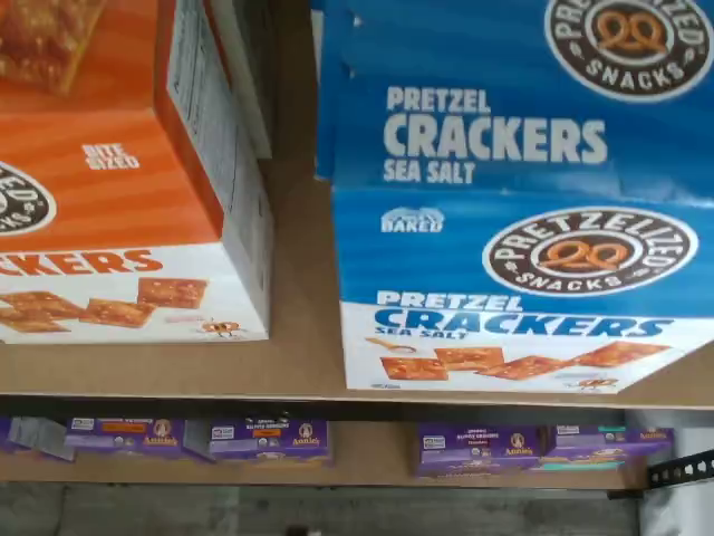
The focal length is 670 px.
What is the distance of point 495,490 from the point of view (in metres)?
1.04

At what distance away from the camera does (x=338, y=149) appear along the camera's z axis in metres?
0.16

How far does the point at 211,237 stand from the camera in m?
0.24

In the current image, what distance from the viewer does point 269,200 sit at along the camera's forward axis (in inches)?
15.46

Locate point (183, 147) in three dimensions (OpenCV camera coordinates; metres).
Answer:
(-0.052, -0.038, 0.193)

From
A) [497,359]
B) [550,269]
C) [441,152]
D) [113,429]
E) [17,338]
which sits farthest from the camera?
[113,429]

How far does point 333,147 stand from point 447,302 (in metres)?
0.08

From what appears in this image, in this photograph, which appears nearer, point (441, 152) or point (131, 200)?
point (441, 152)

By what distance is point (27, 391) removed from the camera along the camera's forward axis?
1.169ft

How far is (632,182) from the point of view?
159 mm

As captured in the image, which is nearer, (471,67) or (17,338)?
(471,67)

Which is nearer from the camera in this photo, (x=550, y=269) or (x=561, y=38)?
(x=561, y=38)

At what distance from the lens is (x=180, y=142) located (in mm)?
189

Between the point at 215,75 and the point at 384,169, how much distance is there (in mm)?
104

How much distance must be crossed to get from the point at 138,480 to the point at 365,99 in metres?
0.96

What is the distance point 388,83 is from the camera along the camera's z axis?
162mm

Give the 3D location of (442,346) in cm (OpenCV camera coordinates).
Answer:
(3.1, 2.7, 27.2)

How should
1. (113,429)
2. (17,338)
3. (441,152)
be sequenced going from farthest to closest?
1. (113,429)
2. (17,338)
3. (441,152)

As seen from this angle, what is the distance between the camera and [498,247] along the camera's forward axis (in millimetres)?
186

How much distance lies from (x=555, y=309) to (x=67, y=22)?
0.555ft

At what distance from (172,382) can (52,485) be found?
2.758 ft

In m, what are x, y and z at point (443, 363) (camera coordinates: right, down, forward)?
(0.034, 0.037, 0.296)

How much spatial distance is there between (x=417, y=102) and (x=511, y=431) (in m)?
0.69
